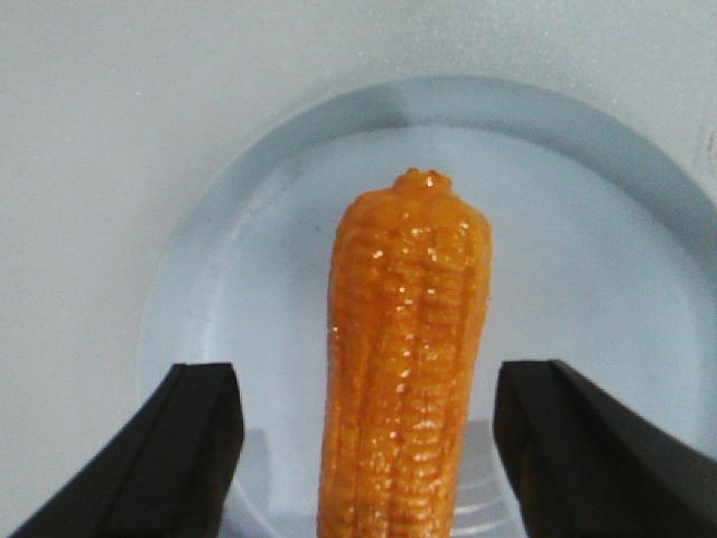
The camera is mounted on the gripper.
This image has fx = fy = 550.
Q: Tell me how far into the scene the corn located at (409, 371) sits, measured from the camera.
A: about 12.9 cm
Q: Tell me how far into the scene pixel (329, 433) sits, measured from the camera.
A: about 13.9 cm
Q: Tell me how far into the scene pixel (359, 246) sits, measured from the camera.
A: about 12.9 cm
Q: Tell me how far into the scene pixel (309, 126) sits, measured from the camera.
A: about 17.4 cm
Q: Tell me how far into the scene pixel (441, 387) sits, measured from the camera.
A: about 13.0 cm
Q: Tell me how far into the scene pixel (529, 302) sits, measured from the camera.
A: about 16.8 cm
